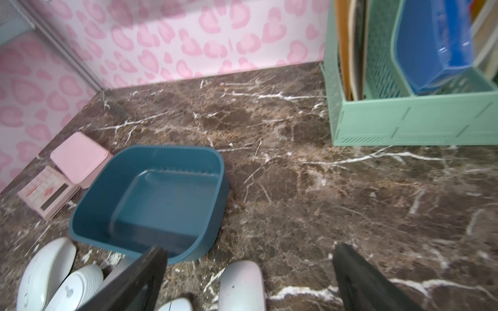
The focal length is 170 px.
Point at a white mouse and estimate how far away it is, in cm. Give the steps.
Position in the image: (241, 283)
Edge pixels: (220, 285), (263, 285)
Size in pixels = 263 - 220 = 43 px
Physical size ≈ 5.5 cm
Distance from the camera = focal length · physical size / size in pixels = 170 · 5.5 / 43 = 21.7 cm
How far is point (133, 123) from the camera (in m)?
0.51
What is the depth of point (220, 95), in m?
0.49
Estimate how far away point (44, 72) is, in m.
0.59
